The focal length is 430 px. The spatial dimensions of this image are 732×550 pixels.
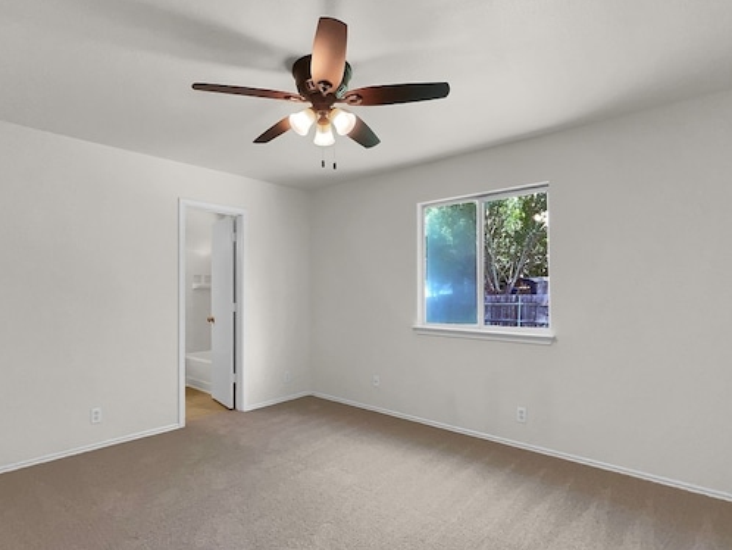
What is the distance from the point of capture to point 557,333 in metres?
3.44

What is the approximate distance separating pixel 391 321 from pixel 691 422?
2.56 m

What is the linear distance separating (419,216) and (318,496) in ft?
9.11

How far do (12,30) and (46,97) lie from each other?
77 cm

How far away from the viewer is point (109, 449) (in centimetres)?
340

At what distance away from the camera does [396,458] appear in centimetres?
332

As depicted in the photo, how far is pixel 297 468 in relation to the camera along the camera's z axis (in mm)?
3101

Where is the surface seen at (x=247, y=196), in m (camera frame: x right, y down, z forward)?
(-1.31, -0.86, 4.69)

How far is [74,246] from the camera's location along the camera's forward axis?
132 inches

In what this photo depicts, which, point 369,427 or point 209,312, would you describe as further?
point 209,312

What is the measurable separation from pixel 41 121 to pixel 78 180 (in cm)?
50

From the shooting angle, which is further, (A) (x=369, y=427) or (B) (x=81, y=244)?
(A) (x=369, y=427)

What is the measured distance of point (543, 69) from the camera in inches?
99.1

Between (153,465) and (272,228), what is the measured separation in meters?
2.78

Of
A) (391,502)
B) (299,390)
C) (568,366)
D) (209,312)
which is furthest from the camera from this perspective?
(209,312)

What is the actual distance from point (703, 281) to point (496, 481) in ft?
6.16

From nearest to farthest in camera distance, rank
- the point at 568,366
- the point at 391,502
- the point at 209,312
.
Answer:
the point at 391,502
the point at 568,366
the point at 209,312

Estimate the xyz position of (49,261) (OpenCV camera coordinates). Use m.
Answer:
(-2.47, -0.11, 3.22)

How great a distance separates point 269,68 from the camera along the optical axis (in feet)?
7.98

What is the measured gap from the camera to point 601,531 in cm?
232

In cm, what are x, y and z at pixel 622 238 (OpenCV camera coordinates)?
(184, -25, 317)

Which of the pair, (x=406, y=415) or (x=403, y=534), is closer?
(x=403, y=534)

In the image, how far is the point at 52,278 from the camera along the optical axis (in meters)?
3.23
